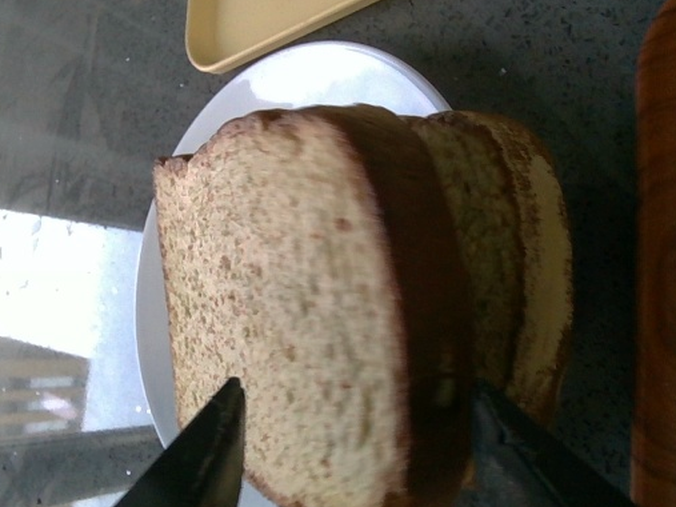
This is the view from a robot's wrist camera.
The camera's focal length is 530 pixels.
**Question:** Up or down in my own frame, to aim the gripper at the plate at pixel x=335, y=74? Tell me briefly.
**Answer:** Go up.

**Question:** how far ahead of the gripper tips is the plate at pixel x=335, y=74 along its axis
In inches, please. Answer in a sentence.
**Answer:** The gripper's remaining advance to be level with the plate at pixel x=335, y=74 is 5.9 in.

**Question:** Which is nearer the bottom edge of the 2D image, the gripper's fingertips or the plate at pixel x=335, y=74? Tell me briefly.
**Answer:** The gripper's fingertips are nearer the bottom of the 2D image than the plate at pixel x=335, y=74.

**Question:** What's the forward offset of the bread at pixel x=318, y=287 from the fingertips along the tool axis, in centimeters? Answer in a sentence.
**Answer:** In the gripper's forward direction, the gap from the tips to the bread at pixel x=318, y=287 measures 2.6 cm.

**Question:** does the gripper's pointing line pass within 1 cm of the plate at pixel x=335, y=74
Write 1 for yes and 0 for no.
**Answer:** 0

